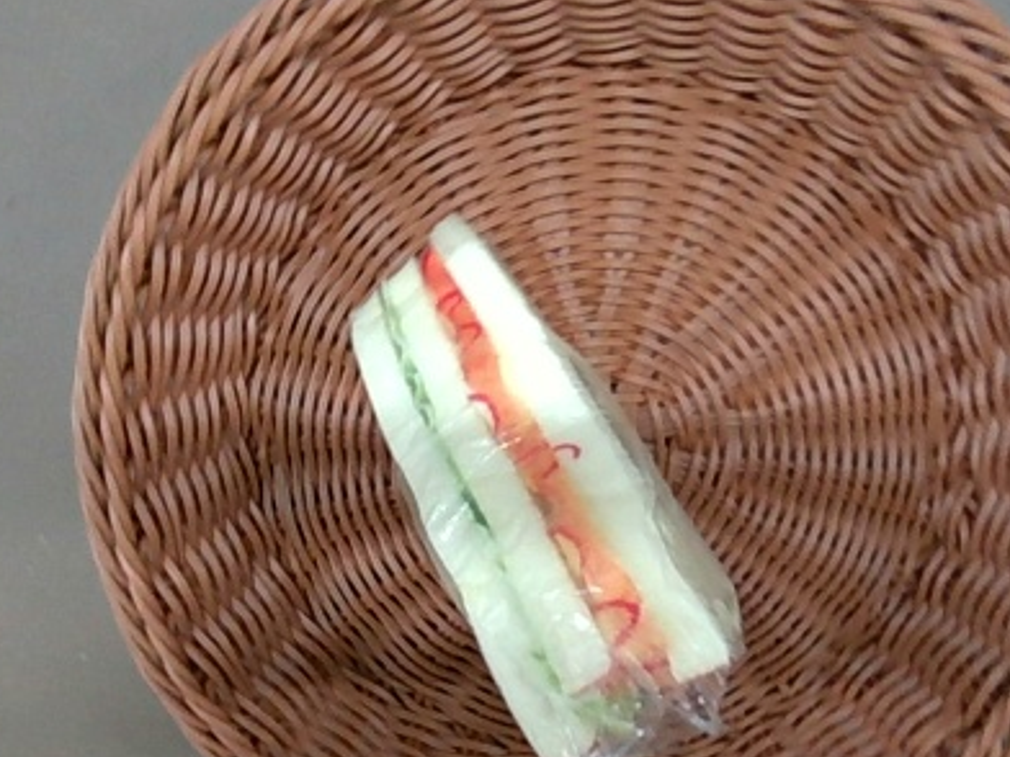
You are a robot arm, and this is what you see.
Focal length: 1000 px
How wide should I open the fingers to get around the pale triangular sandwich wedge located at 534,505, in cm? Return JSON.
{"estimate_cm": 5.5}

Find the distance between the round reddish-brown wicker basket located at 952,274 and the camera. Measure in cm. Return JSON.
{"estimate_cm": 29.0}

